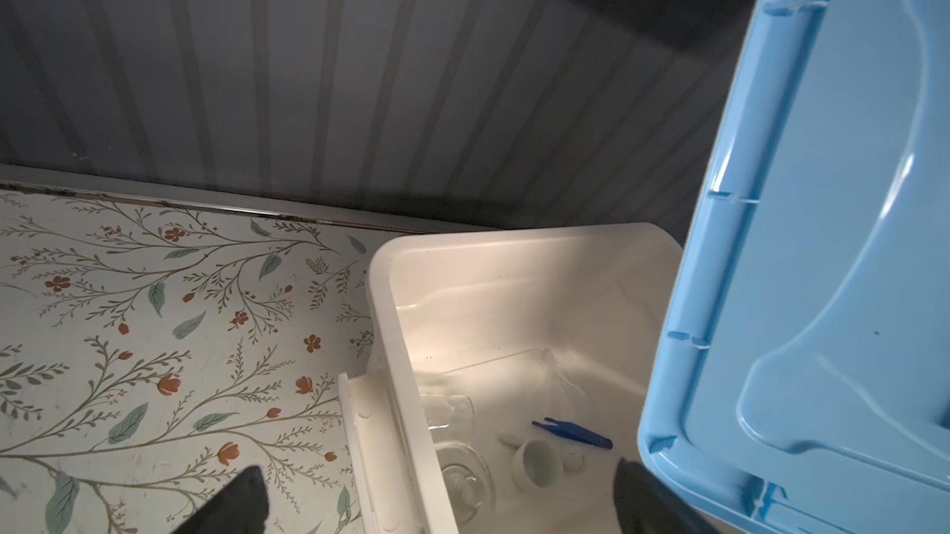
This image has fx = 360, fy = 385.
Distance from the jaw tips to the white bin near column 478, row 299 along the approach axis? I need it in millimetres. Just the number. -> 234
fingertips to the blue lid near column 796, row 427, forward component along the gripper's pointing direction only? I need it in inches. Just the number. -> 2.2
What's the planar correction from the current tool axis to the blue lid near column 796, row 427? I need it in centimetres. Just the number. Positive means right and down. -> (+16.8, +4.5)
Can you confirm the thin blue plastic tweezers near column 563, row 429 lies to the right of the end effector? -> Yes.
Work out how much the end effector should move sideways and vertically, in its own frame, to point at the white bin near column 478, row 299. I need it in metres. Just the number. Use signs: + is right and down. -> (+0.038, +0.079)
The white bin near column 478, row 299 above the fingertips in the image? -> Yes.
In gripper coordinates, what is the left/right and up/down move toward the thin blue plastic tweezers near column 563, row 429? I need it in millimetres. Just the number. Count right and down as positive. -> (+137, +226)
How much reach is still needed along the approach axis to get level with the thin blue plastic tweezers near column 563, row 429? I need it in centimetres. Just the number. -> 22.0
